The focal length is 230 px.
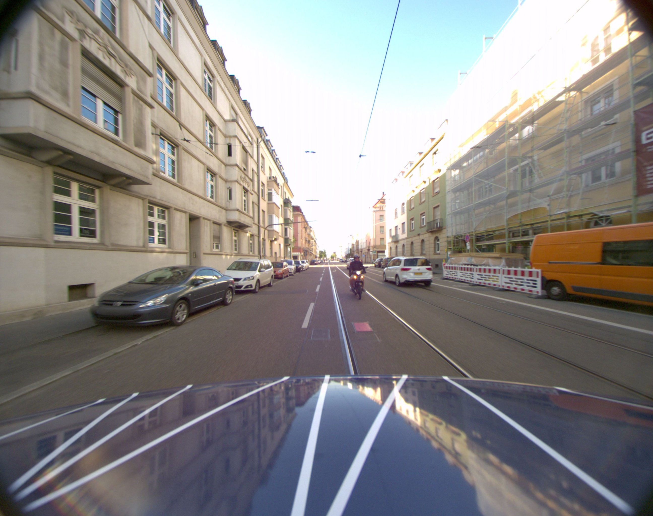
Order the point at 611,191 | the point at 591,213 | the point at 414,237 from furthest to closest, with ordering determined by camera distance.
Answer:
the point at 414,237 > the point at 591,213 > the point at 611,191

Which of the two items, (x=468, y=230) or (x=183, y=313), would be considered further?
(x=468, y=230)

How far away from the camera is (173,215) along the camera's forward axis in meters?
11.1

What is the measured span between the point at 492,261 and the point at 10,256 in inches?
714

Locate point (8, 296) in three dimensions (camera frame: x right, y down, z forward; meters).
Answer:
(-7.46, 0.84, 5.36)

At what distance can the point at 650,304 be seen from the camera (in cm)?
564

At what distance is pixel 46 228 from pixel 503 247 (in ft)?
73.8

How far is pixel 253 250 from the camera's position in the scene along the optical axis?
2315 cm

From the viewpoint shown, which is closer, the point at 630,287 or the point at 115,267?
the point at 630,287

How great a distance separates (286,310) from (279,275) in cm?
1168

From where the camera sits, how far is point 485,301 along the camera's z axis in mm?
8455

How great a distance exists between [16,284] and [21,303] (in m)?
0.49

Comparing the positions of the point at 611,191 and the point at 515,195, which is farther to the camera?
the point at 515,195

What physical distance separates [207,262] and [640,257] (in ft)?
58.2

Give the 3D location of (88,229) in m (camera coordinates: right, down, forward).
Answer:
(-7.93, -1.02, 7.61)

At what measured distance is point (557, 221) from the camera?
12.0m

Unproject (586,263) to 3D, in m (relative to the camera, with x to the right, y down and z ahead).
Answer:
(7.93, 0.08, 7.03)

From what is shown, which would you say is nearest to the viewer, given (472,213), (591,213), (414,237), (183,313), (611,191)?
(183,313)

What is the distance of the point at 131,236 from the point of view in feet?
28.6

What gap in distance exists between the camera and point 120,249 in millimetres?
8217

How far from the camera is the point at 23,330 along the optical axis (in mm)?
5307

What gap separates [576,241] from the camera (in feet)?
24.2

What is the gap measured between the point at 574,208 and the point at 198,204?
20.1 metres
